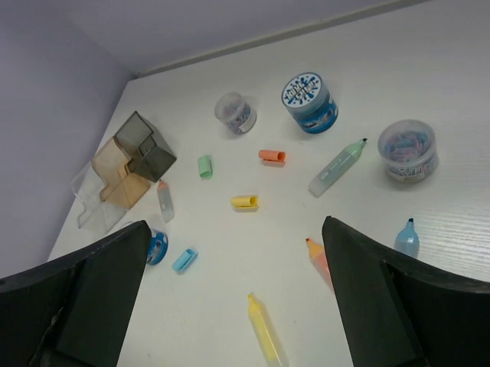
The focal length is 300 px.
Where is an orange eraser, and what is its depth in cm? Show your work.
Location: (271, 156)
Opposite edges: (258, 154), (284, 157)
Apparent size = sqrt((284 - 258)^2 + (157 - 154)^2) = 26 px
Real size ≈ 4.2 cm
Distance from the camera = focal length * real size / apparent size = 300 * 4.2 / 26 = 48.5 cm
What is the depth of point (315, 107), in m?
0.421
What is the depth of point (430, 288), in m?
0.063
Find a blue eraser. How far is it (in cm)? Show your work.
Location: (187, 256)
Opposite edges: (175, 271), (193, 250)
Apparent size = sqrt((193 - 175)^2 + (271 - 250)^2) = 28 px
Real size ≈ 4.5 cm
Distance from the camera = focal length * real size / apparent size = 300 * 4.5 / 28 = 48.2 cm
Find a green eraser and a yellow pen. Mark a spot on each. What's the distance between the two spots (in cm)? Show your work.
Green eraser: pixel (204, 160), depth ≈ 56.4 cm
Yellow pen: pixel (268, 338), depth ≈ 38.2 cm
Gap across the image ≈ 26.3 cm
Depth gap = 56.4 - 38.2 = 18.2 cm
Distance = sqrt(gap across the image^2 + depth gap^2) = sqrt(26.3^2 + 18.2^2) = 32.0 cm
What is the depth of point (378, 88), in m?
0.442
